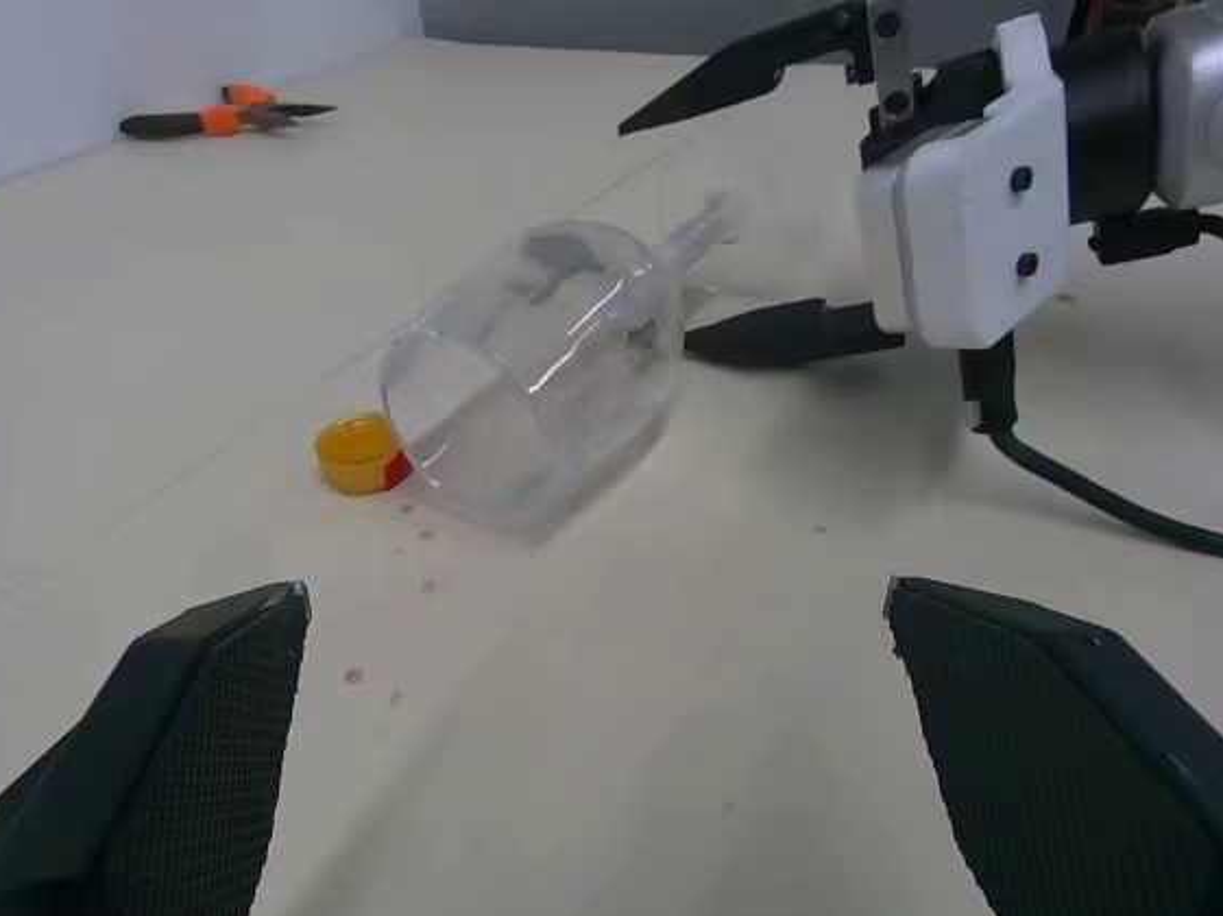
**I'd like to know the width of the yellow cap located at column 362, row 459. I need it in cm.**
2.5

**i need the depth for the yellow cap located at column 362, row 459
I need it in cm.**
26.5

